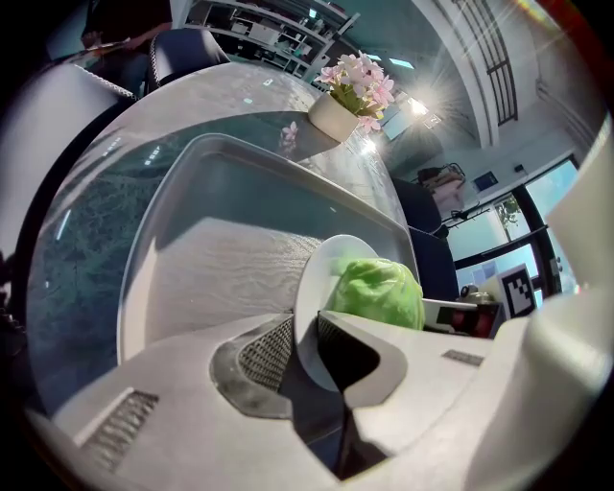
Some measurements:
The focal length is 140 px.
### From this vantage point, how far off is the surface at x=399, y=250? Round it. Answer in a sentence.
The camera is separated from the surface at x=399, y=250 by 0.26m.

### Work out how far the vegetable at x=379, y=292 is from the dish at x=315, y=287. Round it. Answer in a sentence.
The distance of the vegetable at x=379, y=292 from the dish at x=315, y=287 is about 0.05m.

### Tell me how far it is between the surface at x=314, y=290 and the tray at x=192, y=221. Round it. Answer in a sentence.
Measured in 3D, the distance from the surface at x=314, y=290 to the tray at x=192, y=221 is 0.11m.

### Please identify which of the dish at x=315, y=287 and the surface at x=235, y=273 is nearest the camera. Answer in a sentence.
Weighing the dish at x=315, y=287 against the surface at x=235, y=273 for camera distance, the nearer is the surface at x=235, y=273.

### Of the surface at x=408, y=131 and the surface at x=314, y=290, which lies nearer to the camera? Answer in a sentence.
Between the surface at x=408, y=131 and the surface at x=314, y=290, the one that comes first in depth is the surface at x=314, y=290.

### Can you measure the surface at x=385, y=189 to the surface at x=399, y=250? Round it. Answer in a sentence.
In the real scene, the surface at x=385, y=189 and the surface at x=399, y=250 are separated by 0.23m, point to point.

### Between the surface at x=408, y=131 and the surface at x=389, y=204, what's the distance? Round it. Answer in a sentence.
The surface at x=408, y=131 and the surface at x=389, y=204 sit about 4.34m from each other.

